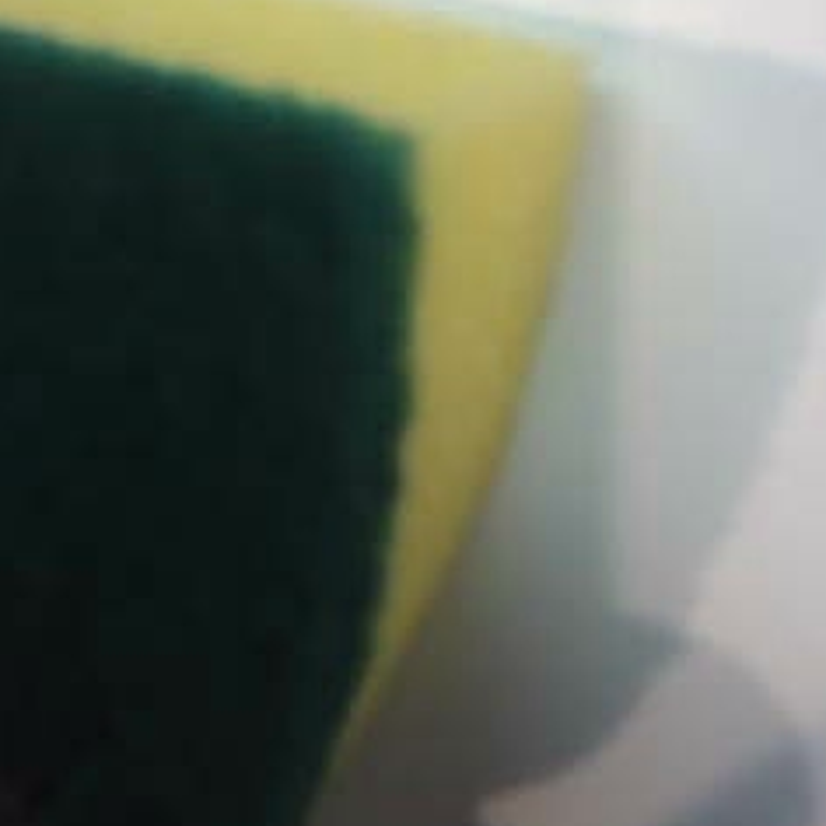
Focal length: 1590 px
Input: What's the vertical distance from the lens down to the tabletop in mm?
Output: Approximately 91 mm.
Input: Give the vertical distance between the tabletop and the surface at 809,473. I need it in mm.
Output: Approximately 0 mm.
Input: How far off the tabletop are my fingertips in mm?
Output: Approximately 17 mm.
